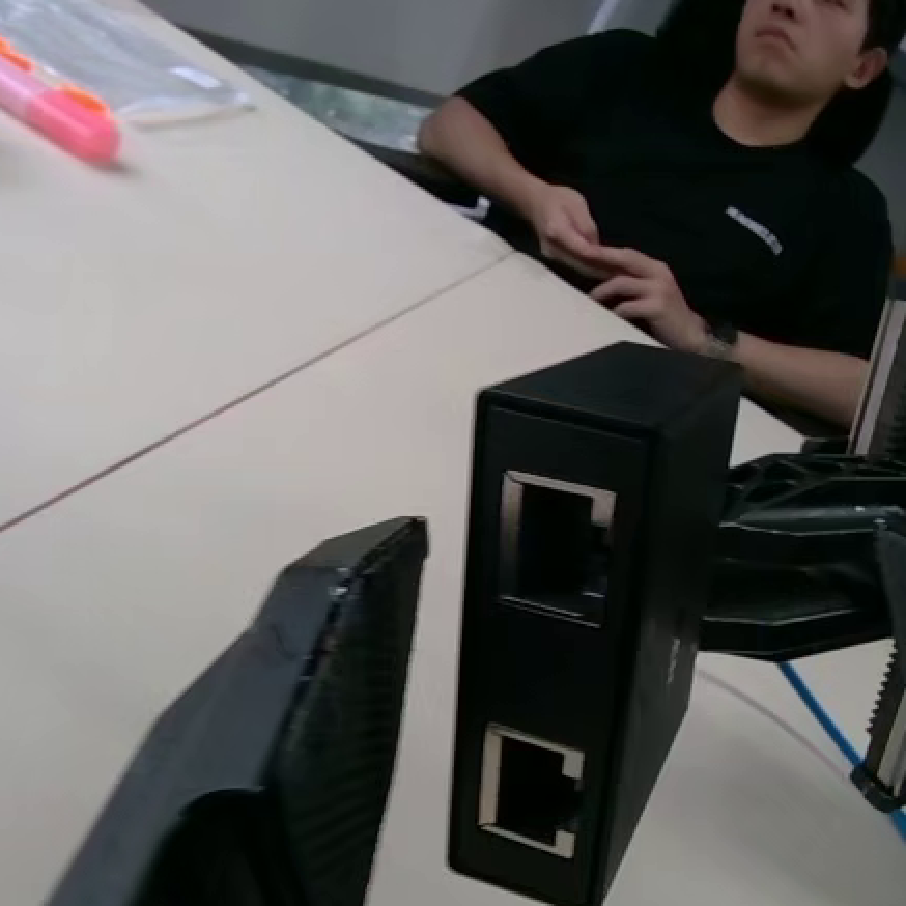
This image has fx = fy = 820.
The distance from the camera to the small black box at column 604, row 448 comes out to 3 in.
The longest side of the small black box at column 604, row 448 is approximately 3 in.
